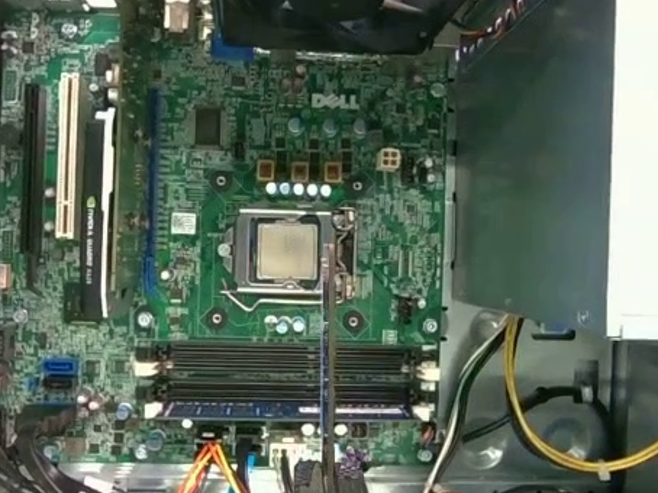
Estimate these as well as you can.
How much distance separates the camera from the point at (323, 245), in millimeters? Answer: 314 millimeters
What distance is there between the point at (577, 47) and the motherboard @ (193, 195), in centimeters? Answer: 20 centimeters
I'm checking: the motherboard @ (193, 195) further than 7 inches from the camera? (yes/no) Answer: yes
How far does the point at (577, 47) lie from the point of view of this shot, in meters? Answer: 0.21 meters
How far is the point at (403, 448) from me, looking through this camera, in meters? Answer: 0.32 meters
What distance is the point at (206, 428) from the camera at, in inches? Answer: 12 inches
